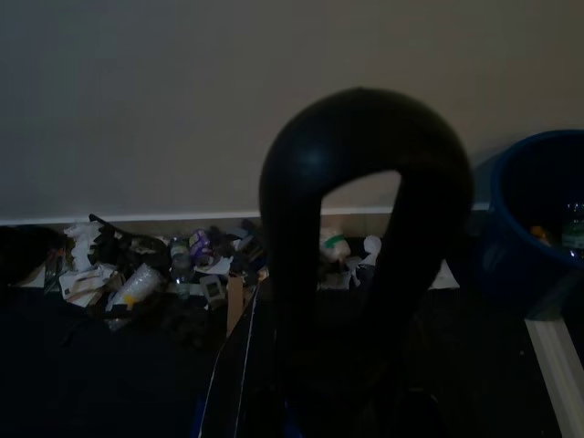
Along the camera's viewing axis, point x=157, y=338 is 727 mm out.
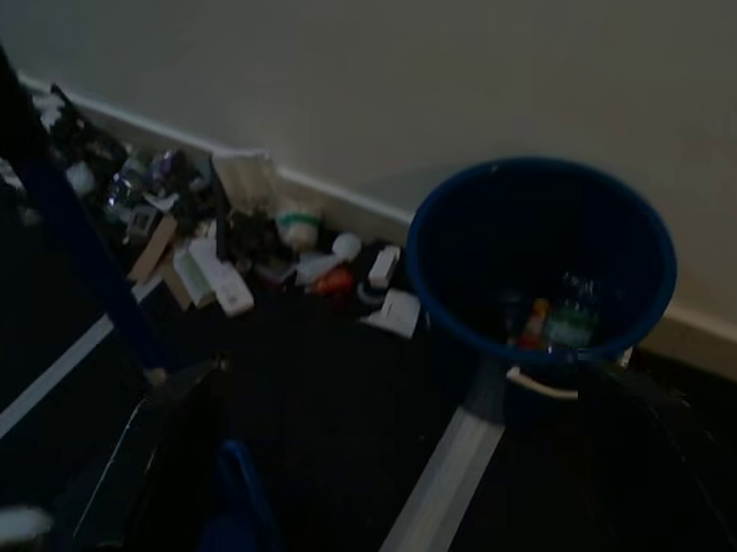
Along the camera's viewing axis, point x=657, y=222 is 562 mm out.
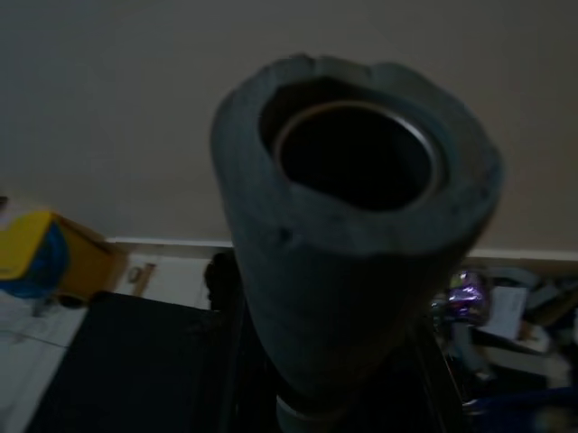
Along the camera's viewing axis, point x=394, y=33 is 327 mm out.
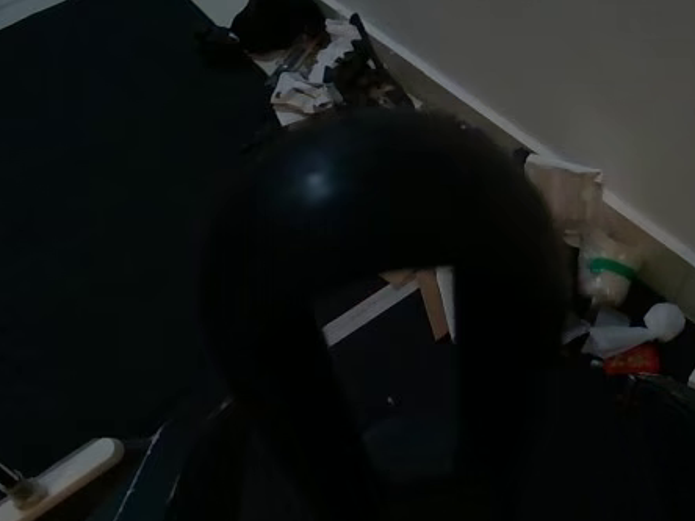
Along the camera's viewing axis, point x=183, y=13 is 1279 mm out.
